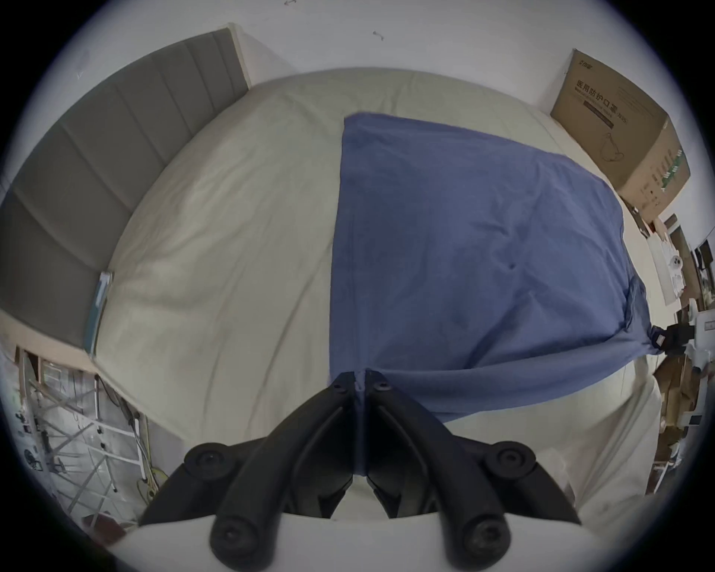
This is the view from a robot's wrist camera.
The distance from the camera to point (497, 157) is 24.5 cm.
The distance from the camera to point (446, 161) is 24.2 cm.
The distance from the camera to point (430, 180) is 22.8 cm.
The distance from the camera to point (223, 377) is 15.2 cm.
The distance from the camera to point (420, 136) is 27.3 cm.
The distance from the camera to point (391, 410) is 7.3 cm.
